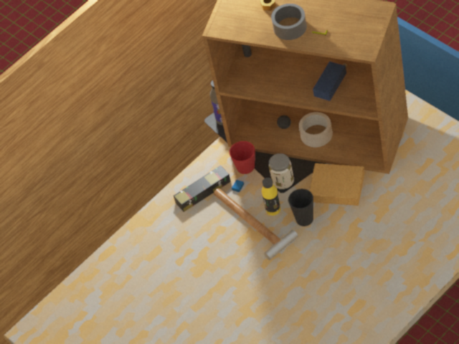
Estimate the distance that separates the block at [329, 81] and the box at [337, 184]. (Unit: feet) No need to be exact.
Answer: roughly 1 foot
Estimate the distance that separates the spot at pixel [293, 244] and the cup at [243, 156]. (Unit: feet) No need to be exact.
Answer: roughly 1 foot
Estimate the distance that separates the spot at pixel [378, 251] and the spot at pixel [445, 1]. (Unit: feet) No need to be exact.
Answer: roughly 6 feet
Estimate the distance that separates the spot at pixel [244, 112] and the spot at pixel [241, 185]. (Unit: feet) No need to be exact.
Answer: roughly 1 foot
Estimate the distance that separates the spot at pixel [274, 233] and the spot at pixel [404, 118]. (Unit: feet) No need to be exact.
Answer: roughly 2 feet
What distance separates the box at [337, 184] from the camera, in feet? No need to be exact.
Answer: 18 feet, roughly.
